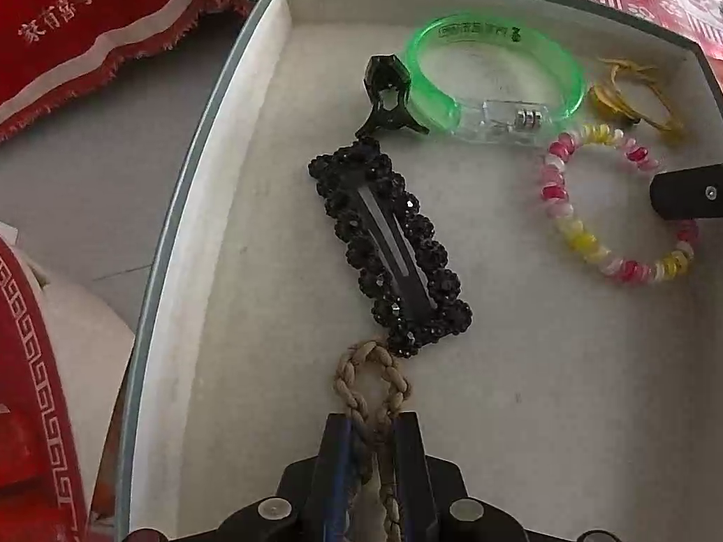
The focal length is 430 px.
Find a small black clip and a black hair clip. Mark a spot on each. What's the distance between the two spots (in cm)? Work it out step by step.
Small black clip: at (383, 75), depth ≈ 13.1 cm
Black hair clip: at (379, 221), depth ≈ 13.9 cm
Offset in the image plane ≈ 5.1 cm
Depth offset = 13.9 − 13.1 = 0.8 cm
Distance = √(offset in the image plane² + depth offset²) = √(5.1² + 0.8²) = 5.2 cm
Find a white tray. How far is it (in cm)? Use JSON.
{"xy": [589, 404], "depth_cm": 13.0}
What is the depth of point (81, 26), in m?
0.601
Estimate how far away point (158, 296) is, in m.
0.112
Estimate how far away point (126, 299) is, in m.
0.727
